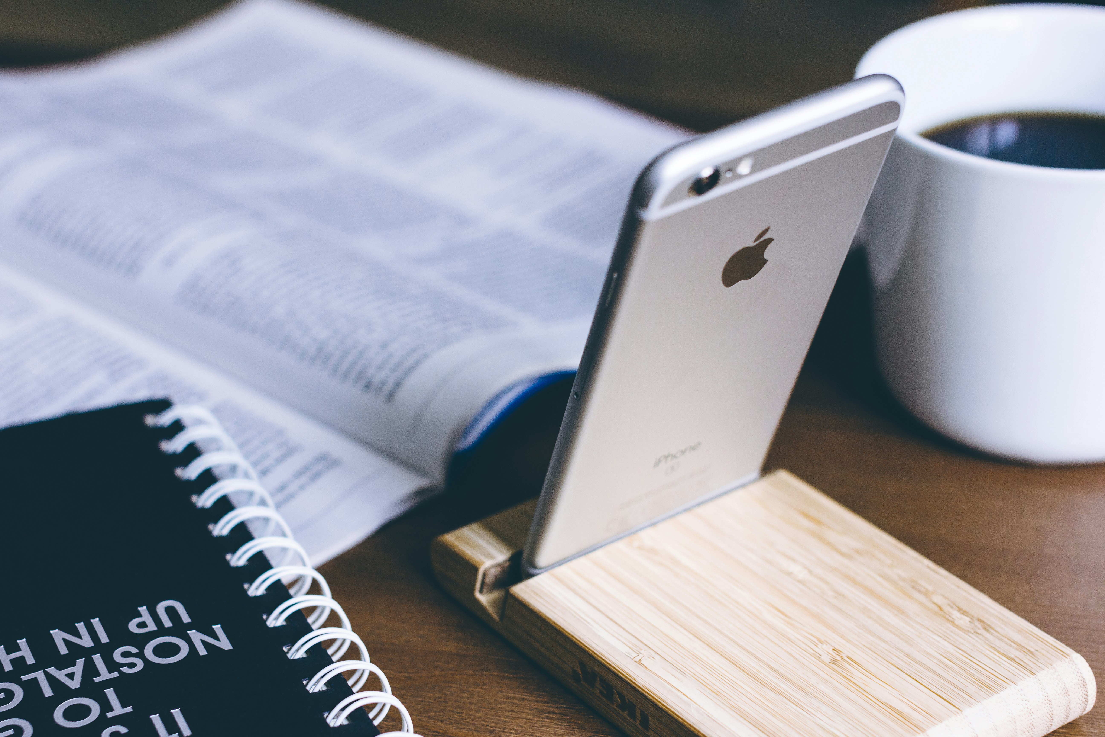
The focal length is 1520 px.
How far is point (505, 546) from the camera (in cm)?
39.8
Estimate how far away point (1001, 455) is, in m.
0.463
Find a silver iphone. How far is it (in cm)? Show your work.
Location: (708, 314)
Opposite edges: (540, 570), (859, 80)
Span in pixels = √((859 - 540)² + (570 - 80)²) = 585 px
Real span ≈ 13.8 cm
Distance = focal length · real span / span in pixels = 1520 · 13.8 / 585 = 35.9 cm
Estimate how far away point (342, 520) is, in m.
0.433
